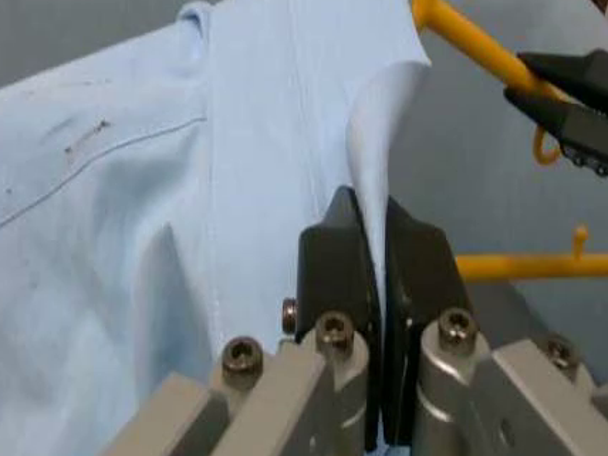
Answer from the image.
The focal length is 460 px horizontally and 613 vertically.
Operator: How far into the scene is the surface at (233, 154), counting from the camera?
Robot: 16.2 cm
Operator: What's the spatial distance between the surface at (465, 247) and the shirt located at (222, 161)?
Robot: 67.1 cm
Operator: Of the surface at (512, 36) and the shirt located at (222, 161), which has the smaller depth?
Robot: the shirt located at (222, 161)
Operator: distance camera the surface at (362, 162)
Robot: 12.6 cm
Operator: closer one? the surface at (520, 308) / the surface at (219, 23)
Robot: the surface at (219, 23)
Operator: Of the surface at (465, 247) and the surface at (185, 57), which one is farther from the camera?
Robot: the surface at (465, 247)
